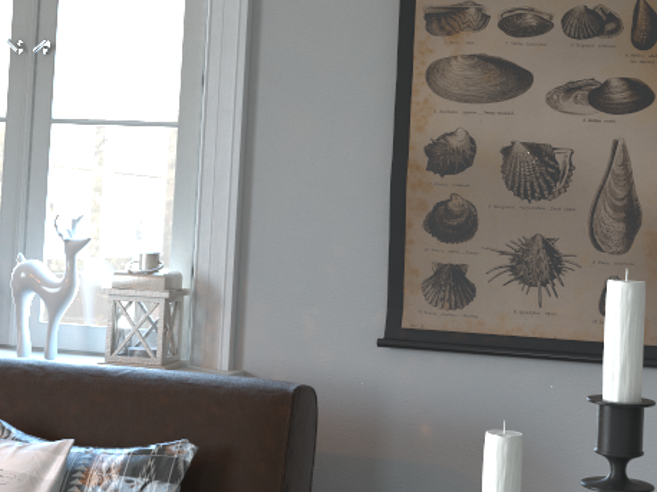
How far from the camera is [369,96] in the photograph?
11.4ft

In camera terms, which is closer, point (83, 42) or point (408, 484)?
point (408, 484)

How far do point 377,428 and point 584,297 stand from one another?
2.19 feet

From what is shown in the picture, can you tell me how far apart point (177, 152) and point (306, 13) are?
557mm

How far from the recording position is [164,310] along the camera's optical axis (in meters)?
3.47

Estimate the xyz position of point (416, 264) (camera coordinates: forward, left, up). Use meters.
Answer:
(3.39, -0.24, -0.05)

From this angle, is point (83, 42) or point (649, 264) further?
point (83, 42)

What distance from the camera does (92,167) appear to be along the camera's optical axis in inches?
149

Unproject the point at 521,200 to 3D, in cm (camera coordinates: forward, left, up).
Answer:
(329, -50, 12)

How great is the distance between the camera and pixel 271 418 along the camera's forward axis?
291 cm

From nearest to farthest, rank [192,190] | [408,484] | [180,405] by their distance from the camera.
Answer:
[180,405], [408,484], [192,190]

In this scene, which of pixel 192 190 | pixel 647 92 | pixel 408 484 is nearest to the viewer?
pixel 647 92

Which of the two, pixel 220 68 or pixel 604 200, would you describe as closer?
pixel 604 200

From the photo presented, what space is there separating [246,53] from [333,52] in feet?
0.81

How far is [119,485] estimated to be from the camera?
2801 millimetres

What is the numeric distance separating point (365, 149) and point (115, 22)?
876mm

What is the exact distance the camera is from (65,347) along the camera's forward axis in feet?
12.5

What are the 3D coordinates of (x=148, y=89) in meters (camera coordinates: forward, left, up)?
(3.72, 0.52, 0.46)

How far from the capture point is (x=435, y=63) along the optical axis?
336 cm

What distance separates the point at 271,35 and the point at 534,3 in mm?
750

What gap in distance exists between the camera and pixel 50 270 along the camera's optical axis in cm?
382

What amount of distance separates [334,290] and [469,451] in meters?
0.56

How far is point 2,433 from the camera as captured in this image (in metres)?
2.96
